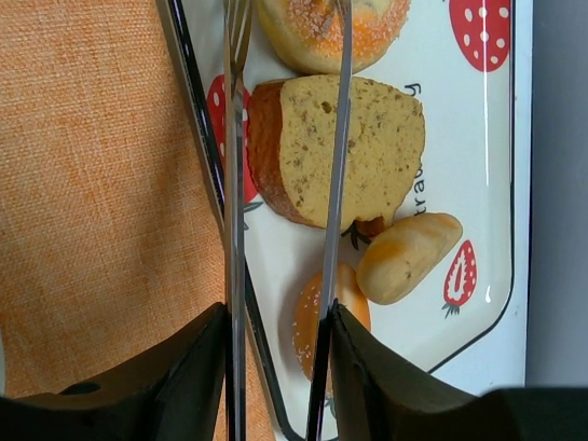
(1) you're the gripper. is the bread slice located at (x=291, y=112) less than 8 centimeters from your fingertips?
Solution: No.
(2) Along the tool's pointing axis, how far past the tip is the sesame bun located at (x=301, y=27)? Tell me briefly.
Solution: Roughly 13.5 centimeters.
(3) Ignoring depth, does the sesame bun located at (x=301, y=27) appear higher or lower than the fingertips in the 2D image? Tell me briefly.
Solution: In the 2D image, the sesame bun located at (x=301, y=27) appears higher than the fingertips.
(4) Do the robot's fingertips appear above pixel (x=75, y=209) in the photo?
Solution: No.
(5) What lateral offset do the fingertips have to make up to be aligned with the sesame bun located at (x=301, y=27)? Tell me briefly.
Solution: About 0.8 centimeters right.
